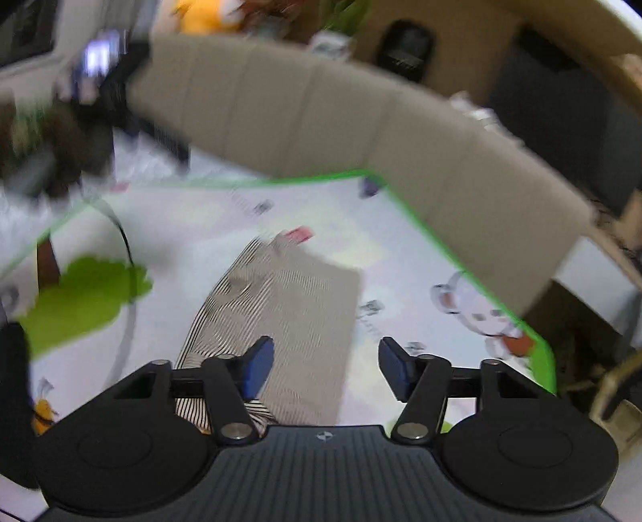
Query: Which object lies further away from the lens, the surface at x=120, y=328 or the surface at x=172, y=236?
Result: surface at x=172, y=236
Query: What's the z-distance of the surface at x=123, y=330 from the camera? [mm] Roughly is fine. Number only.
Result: 284
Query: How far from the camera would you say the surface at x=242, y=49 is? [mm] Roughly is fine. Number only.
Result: 463
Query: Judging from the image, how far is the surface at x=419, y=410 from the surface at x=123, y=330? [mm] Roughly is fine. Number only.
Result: 345
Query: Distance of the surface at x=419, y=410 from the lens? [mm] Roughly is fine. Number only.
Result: 62
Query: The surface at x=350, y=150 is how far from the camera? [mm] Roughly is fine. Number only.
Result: 575
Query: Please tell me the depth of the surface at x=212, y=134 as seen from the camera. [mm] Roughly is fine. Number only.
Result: 578
